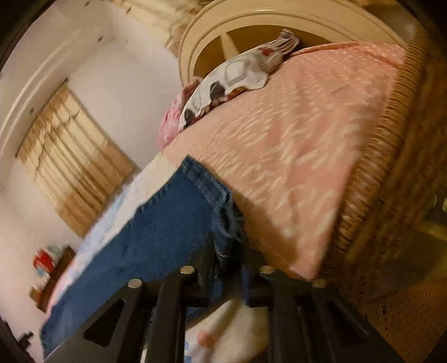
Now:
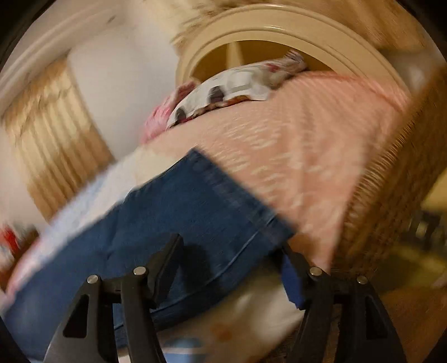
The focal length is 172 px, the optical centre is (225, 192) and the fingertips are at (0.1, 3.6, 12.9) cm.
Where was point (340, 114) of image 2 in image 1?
[337, 88]
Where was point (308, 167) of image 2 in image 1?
[298, 159]
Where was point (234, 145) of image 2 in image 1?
[228, 144]
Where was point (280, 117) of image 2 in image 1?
[274, 105]
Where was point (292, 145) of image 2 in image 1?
[284, 135]
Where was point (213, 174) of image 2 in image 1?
[203, 181]
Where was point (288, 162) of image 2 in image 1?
[278, 157]
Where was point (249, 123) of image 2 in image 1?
[244, 117]
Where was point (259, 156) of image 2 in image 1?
[250, 153]
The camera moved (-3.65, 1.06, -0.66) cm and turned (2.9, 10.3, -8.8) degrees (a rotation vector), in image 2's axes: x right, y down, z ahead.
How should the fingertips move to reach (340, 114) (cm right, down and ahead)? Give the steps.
In image 1: (337, 88)
Lens distortion: large, but it has little effect on this depth
Without the rotation = (337, 88) rotated by (-2.9, -10.3, 8.8) degrees = (307, 123)
Disparity in x = 307 - 340 = -33 px
Pixels from centre = 307 - 225 = 82 px
Depth = (focal length × move right - pixels from centre × move ahead) / disparity = (172 × (-3.65) - 82 × (-0.66)) / (-33) = (-627.8 - (-54.12)) / (-33) = -573.68 / (-33) = 17.4 cm
Right of the camera ≈ 15.6 cm
Down from the camera ≈ -10.4 cm
From the fingertips = (right, down, depth) - fingertips = (15.6, -10.4, 17.4) - (0.1, 3.6, 12.9) = (15.5, -14.0, 4.5) cm
Would the fingertips close on that exact spot? no
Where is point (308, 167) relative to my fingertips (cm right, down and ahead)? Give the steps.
In image 1: (298, 159)
Lens distortion: small
Without the rotation = (298, 159) rotated by (-2.9, -10.3, 8.8) degrees = (267, 178)
Disparity in x = 267 - 308 = -41 px
Pixels from centre = 267 - 225 = 42 px
Depth = (focal length × move right - pixels from centre × move ahead) / disparity = (172 × (-3.65) - 42 × (-0.66)) / (-41) = (-627.8 - (-27.72)) / (-41) = -600.08 / (-41) = 14.6 cm
Right of the camera ≈ 7.8 cm
Down from the camera ≈ -2.3 cm
From the fingertips = (right, down, depth) - fingertips = (7.8, -2.3, 14.6) - (0.1, 3.6, 12.9) = (7.7, -5.9, 1.7) cm
Would the fingertips close on that exact spot? no
